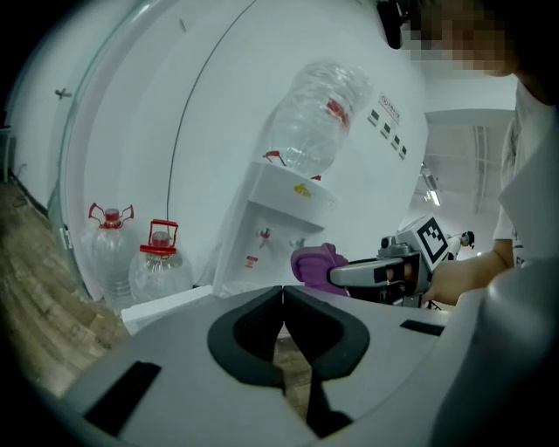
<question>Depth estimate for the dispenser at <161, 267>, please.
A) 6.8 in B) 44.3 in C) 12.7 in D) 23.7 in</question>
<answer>C)</answer>
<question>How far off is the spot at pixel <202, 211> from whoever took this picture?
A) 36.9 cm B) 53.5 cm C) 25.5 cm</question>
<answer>B)</answer>
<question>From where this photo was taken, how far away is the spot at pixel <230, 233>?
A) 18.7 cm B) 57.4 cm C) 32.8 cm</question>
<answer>C)</answer>
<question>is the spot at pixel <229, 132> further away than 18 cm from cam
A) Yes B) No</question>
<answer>A)</answer>
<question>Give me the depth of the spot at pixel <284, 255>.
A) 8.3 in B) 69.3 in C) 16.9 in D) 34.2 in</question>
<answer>C)</answer>
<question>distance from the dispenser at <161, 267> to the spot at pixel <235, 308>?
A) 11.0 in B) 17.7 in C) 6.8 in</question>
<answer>B)</answer>
